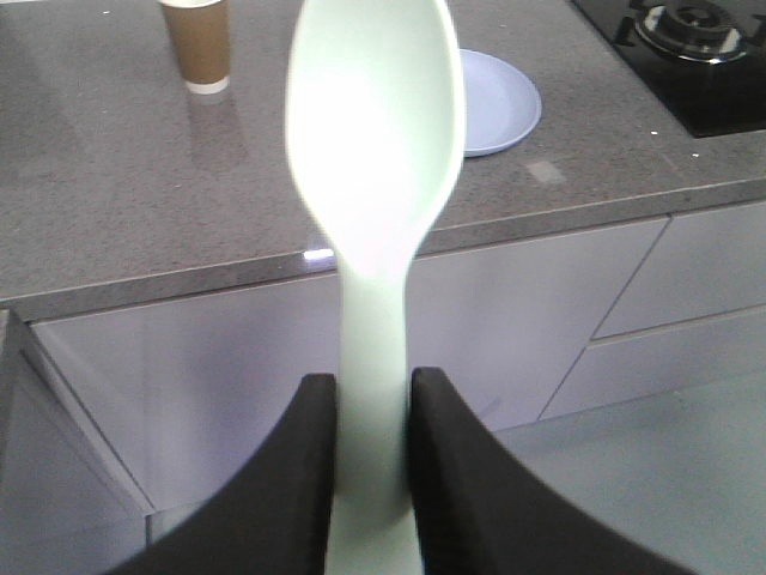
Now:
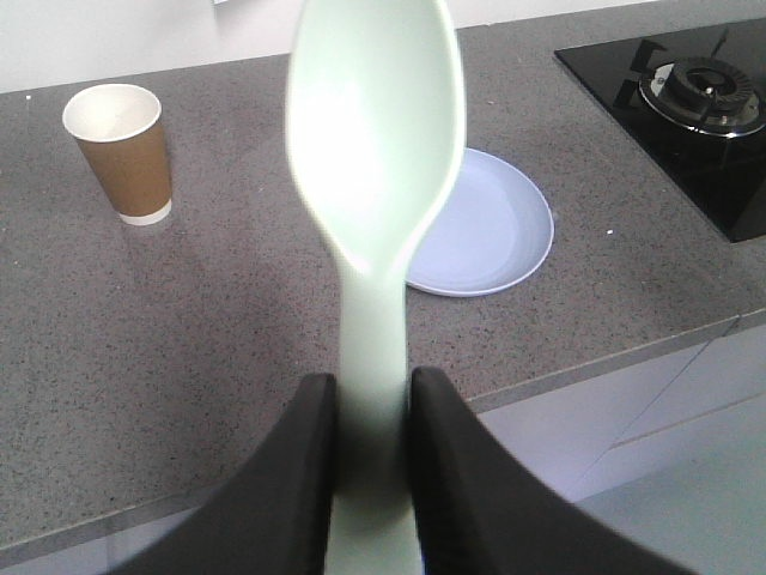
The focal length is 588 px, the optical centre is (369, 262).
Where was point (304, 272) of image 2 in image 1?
hidden
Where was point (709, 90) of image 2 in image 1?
[695, 23]
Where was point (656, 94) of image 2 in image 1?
[650, 28]
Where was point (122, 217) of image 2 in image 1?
[188, 84]
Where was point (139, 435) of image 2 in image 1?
[196, 226]
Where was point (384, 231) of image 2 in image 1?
moved
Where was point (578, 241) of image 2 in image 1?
[561, 129]
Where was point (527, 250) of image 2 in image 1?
[515, 129]
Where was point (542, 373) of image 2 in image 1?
[516, 214]
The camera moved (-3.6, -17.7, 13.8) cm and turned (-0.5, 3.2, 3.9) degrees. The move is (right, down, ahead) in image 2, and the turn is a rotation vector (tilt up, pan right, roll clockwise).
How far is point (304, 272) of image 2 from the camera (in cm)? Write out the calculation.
Same point in image 1: hidden, so can't triangulate
Depth ≈ 62.0 cm
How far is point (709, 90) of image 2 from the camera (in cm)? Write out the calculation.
Same point in image 1: (695, 23)
Lens distortion: small
Corrected for the turn = (695, 23) rotated by (0.5, -3.2, -3.9) degrees = (638, 4)
Shift in y = 4 - 90 = -86 px
Pixels from centre = 4 - 262 = -258 px
Depth = (focal length × move down - pixels from centre × move ahead) / shift = (588 × (-17.7) - (-258) × 13.8) / (-86) = (-10407.6 - (-3560.4)) / (-86) = -6847.2 / (-86) = 79.6 cm
